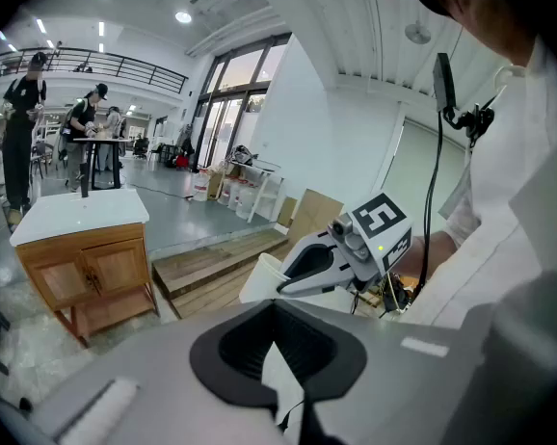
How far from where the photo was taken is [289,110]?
2215 millimetres

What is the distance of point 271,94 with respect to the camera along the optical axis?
2317 millimetres

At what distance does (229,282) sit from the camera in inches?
46.27

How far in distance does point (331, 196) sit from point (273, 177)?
3.064 feet

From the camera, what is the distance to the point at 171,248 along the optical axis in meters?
1.05

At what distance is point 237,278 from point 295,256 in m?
1.22

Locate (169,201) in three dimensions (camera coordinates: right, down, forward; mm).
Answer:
(-1583, -317, 1804)

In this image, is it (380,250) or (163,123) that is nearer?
(380,250)

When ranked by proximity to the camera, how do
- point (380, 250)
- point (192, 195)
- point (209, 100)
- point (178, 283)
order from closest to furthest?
point (380, 250), point (178, 283), point (192, 195), point (209, 100)

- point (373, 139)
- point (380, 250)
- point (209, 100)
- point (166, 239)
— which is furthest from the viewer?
point (209, 100)

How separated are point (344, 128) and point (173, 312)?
290.1 centimetres

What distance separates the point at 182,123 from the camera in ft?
12.82

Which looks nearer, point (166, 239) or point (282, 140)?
point (166, 239)

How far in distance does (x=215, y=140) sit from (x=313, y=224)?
12.023 ft

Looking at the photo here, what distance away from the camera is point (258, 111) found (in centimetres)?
290.4

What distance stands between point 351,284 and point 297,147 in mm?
2476

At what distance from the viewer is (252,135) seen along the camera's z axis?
2.62 m

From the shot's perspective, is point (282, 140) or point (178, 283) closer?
point (178, 283)

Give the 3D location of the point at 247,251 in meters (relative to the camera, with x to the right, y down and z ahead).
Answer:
(-0.345, 0.323, 1.553)

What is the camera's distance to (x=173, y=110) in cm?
380.3

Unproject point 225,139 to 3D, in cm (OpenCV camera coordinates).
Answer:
(-138.1, -223.9, 346.9)

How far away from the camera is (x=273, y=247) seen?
1.87 metres

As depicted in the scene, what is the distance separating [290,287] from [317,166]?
7.470 feet
